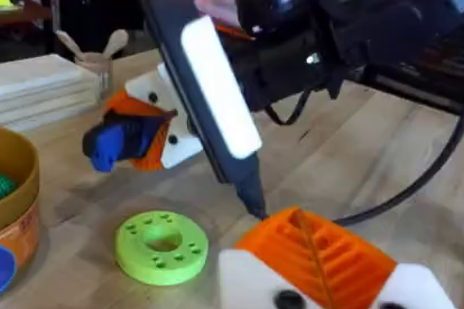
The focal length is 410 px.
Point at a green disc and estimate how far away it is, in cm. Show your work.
Position in the image: (161, 241)
Opposite edges: (116, 247), (207, 247)
Size in pixels = 207 − 116 = 91 px
True size ≈ 8.5 cm
Depth = focal length × true size / size in pixels = 410 × 8.5 / 91 = 38.3 cm
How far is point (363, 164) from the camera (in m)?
0.610
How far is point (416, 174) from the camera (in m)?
0.606
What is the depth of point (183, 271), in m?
0.363
